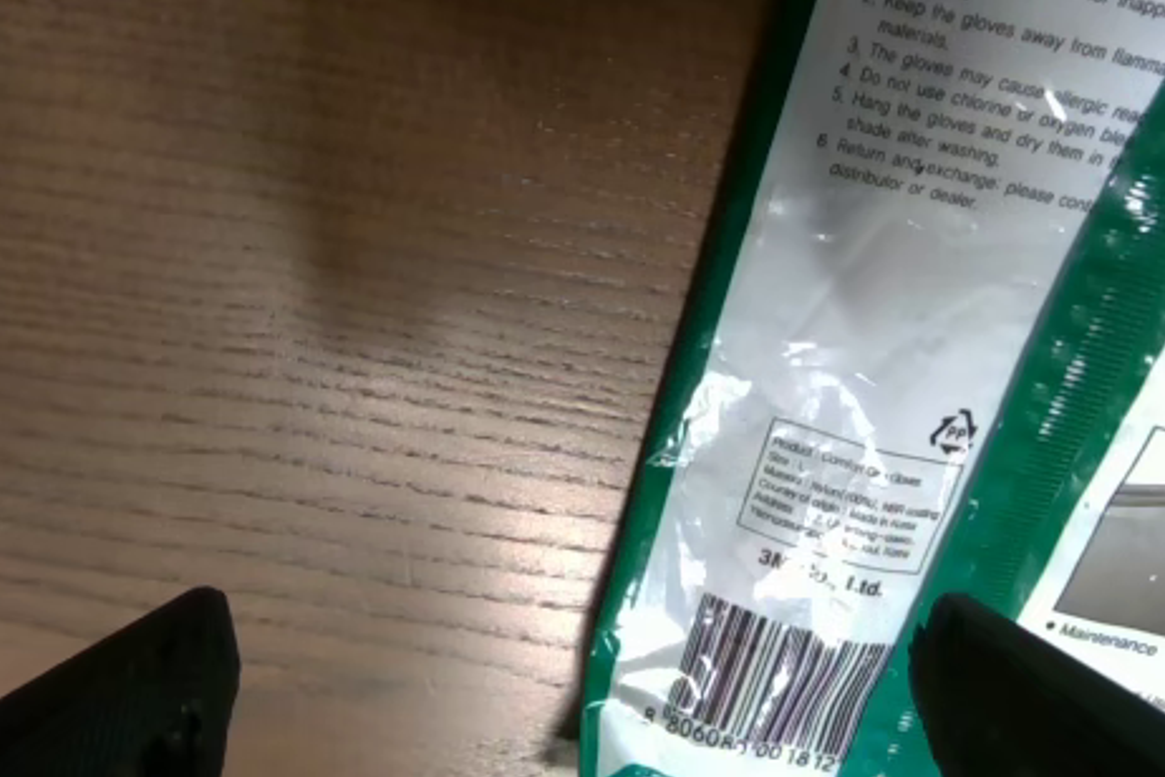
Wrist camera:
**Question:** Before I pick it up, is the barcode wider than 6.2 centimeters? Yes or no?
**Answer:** No

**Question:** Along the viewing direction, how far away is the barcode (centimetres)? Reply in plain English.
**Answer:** Around 15 centimeters.

